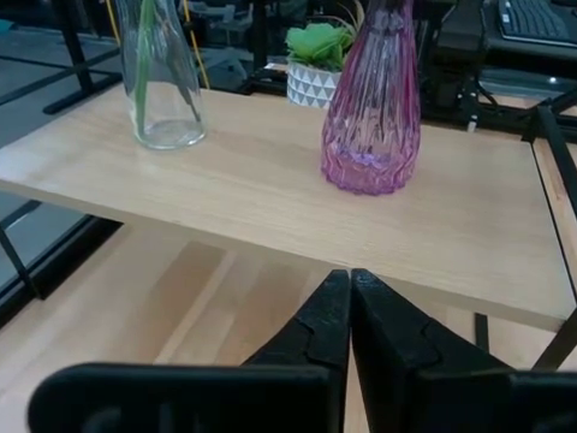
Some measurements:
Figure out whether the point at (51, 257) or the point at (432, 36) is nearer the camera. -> the point at (51, 257)
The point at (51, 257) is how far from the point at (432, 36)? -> 62.0 cm
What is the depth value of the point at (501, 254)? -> 22.6 cm
